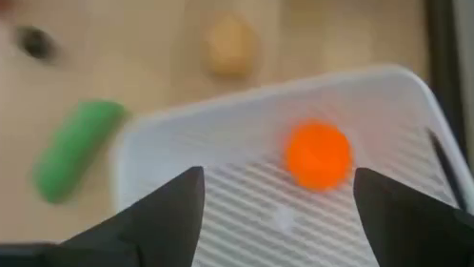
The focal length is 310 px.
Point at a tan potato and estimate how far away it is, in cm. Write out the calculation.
Location: (231, 36)
Opposite edges: (231, 14), (231, 76)
Apparent size = 76 - 14 = 62 px
True size ~ 5.4 cm
Distance from the camera = focal length * true size / apparent size = 310 * 5.4 / 62 = 27.0 cm
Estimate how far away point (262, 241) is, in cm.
24.2
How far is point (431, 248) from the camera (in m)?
0.067
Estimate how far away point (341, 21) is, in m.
0.302
